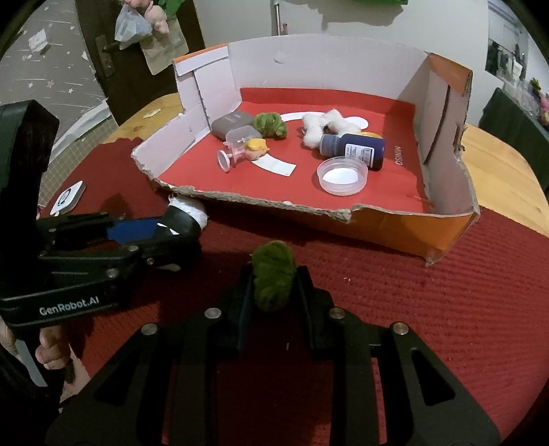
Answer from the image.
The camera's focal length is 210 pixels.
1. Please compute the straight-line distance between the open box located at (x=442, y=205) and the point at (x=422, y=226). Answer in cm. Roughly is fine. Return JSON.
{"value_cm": 7}
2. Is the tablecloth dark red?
Yes, it is.
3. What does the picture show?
A gripper holds a small green object over a table with a dark red cloth, in front of an open cardboard box of small items, with another gripper at the left.
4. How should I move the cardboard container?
Support it from underneath and keep it level so the items inside don't slide or spill out.
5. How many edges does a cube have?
Twelve edges
